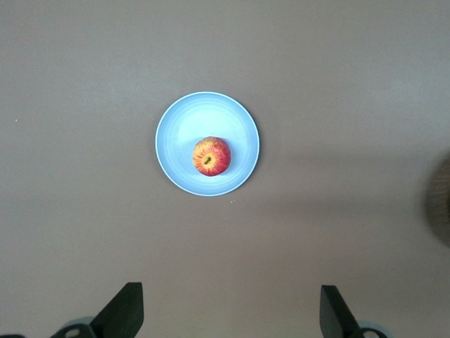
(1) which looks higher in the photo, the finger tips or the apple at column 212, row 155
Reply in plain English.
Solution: The apple at column 212, row 155 is higher in the photo.
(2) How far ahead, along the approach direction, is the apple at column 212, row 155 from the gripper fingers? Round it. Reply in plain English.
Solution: For the fingertips to be even with the apple at column 212, row 155, the arm must advance 39 centimetres.
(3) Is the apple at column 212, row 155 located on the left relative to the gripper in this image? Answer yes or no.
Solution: yes
